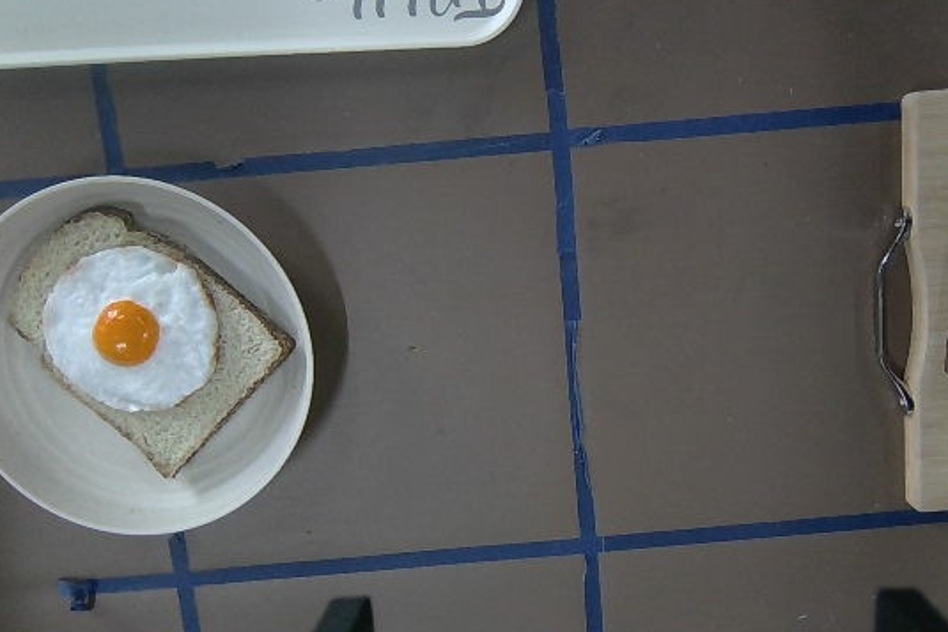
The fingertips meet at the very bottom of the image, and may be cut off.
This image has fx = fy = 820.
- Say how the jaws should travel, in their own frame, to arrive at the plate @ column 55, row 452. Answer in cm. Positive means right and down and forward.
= [-30.0, 5.5, 30.5]
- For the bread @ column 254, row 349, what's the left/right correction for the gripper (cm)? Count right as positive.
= -18.0
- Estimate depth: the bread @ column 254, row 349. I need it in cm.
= 45.2
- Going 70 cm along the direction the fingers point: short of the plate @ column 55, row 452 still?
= no
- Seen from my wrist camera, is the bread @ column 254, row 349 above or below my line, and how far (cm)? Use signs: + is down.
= -0.6
